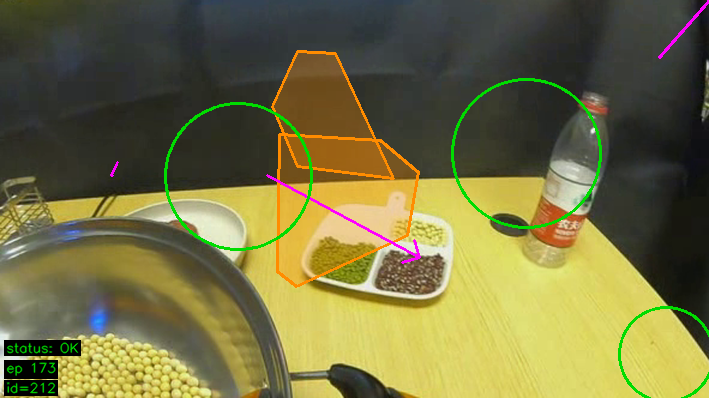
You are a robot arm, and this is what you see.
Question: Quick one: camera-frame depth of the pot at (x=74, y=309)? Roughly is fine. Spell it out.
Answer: One hundred ninety-eight millimetres

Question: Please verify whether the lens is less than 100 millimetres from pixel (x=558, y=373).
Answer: No

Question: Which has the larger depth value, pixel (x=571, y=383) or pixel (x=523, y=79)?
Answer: Pixel (x=523, y=79)

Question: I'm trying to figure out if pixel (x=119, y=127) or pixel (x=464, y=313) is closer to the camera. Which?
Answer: Pixel (x=464, y=313)

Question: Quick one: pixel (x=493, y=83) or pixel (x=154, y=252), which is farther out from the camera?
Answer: Pixel (x=493, y=83)

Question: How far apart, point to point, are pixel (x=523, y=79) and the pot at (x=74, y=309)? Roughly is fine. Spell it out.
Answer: Six hundred seventy-eight millimetres

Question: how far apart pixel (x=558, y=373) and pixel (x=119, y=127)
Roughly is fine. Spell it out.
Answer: Seven hundred three millimetres

